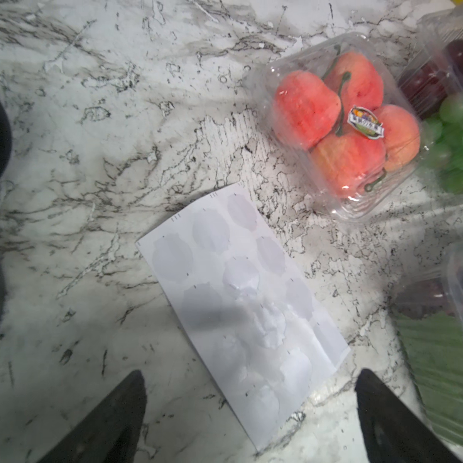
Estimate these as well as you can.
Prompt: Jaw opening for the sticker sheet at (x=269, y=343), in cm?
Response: I'd put it at 7.1 cm.

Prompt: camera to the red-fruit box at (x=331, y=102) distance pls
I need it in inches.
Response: 5.8 in from the camera.

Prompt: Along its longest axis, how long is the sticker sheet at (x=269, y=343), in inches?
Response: I'd guess 4.6 in.

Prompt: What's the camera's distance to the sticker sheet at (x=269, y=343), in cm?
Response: 14.2 cm, roughly.

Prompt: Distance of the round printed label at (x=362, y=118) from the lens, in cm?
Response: The round printed label at (x=362, y=118) sits about 14.8 cm away.

